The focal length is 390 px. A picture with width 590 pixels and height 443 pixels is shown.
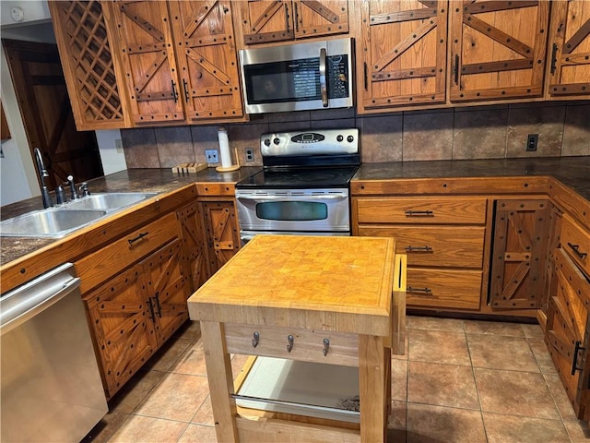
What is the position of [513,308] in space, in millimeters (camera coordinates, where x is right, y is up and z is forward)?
(1298, -519, 2330)

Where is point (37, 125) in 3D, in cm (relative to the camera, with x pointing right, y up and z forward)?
(-247, 92, 376)

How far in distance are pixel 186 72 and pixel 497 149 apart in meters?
2.16

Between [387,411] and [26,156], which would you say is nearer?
[387,411]

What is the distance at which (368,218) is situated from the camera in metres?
2.39

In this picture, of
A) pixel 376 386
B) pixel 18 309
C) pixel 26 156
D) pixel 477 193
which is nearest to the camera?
pixel 376 386

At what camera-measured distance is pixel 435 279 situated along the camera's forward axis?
2402mm

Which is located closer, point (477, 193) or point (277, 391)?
point (277, 391)

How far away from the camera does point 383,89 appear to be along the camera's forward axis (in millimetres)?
2432

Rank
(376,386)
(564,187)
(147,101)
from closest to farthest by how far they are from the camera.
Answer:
(376,386) → (564,187) → (147,101)

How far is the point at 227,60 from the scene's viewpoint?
2.58 meters

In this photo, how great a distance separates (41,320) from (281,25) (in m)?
2.07

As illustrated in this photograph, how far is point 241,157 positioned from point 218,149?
19 cm

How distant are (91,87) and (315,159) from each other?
5.54 feet

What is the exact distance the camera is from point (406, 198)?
2307 millimetres

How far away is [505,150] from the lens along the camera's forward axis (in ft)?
8.59

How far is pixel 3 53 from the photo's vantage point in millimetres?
3430

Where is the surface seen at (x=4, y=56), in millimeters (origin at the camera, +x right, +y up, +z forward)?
(-2556, 1446, 3439)

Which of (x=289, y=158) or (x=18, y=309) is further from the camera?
(x=289, y=158)

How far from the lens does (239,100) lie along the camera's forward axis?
2.63 m

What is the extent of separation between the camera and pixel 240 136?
3.05 metres

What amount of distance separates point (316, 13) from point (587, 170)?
1.78m

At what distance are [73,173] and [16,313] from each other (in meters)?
3.40
